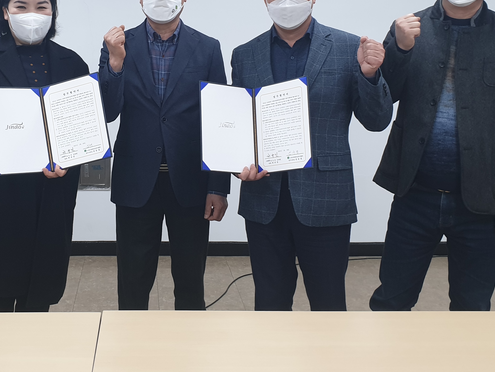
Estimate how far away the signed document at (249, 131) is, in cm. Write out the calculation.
Edges: (201, 125), (309, 125)
Real size ≈ 37.1 cm
Apparent size = 309 - 201 = 108 px
Focal length ≈ 720 px
Distance from the camera = focal length × real size / apparent size = 720 × 37.1 / 108 = 247.3 cm
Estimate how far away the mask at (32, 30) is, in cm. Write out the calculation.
Edges: (9, 24), (51, 24)
Real size ≈ 14.4 cm
Apparent size = 51 - 9 = 42 px
Distance from the camera = focal length × real size / apparent size = 720 × 14.4 / 42 = 246.9 cm
